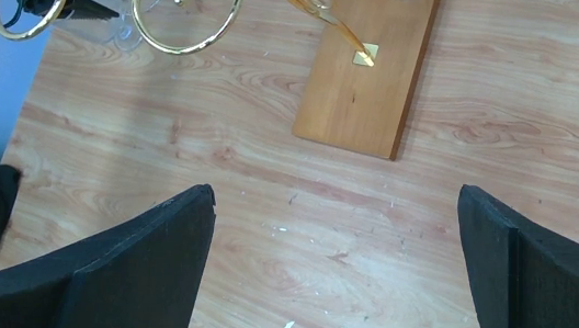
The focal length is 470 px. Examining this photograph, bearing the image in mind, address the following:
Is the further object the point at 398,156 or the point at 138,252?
the point at 398,156

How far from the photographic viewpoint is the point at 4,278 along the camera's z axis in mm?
86

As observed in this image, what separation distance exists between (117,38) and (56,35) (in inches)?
6.14

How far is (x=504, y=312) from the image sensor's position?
0.100 metres

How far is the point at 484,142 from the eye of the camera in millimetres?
446

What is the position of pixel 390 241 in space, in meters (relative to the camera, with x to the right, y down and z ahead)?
(0.104, 0.079, 0.475)

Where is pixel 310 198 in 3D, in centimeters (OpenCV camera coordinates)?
(2.5, 3.7, 52.7)

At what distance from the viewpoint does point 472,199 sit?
0.128 metres

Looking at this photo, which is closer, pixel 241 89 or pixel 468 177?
pixel 468 177

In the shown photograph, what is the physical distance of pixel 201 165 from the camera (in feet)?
1.999

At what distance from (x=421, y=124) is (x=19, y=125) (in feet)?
2.105

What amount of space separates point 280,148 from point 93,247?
1.511 feet

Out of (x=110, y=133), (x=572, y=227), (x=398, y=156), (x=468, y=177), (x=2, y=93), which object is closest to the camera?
(x=572, y=227)

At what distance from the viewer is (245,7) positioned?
623 mm

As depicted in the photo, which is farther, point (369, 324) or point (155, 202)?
point (155, 202)

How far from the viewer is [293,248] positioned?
52.7 cm

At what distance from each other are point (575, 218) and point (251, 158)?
353mm

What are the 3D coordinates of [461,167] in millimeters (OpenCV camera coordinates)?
(171, 4, 453)

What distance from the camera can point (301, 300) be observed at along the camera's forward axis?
51.2cm

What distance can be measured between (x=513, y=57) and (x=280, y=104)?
0.883ft

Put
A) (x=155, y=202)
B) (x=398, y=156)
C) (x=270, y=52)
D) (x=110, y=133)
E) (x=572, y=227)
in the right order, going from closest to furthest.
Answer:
(x=572, y=227) → (x=398, y=156) → (x=270, y=52) → (x=155, y=202) → (x=110, y=133)

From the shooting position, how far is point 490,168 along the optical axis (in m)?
0.439

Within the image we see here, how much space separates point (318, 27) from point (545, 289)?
0.519 metres
